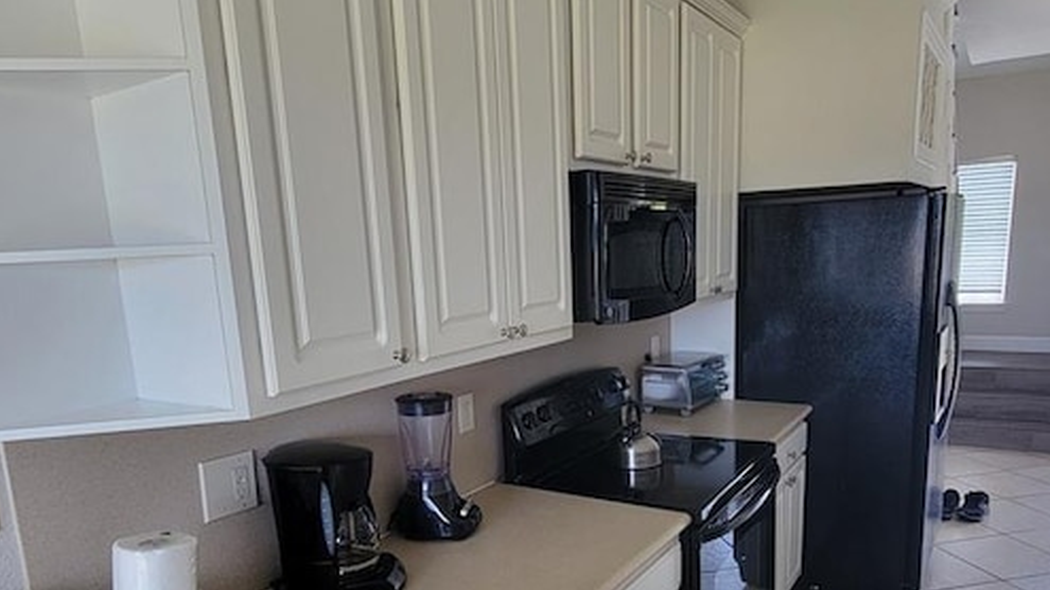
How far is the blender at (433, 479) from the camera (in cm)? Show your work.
Edges: (435, 392), (434, 543)
Actual size: about 35.4 cm
Size in the image = sqrt((435 - 434)^2 + (543 - 392)^2) = 151 px
Focal length: about 770 px
Depth = focal length * actual size / size in the image = 770 * 35.4 / 151 = 180.5 cm
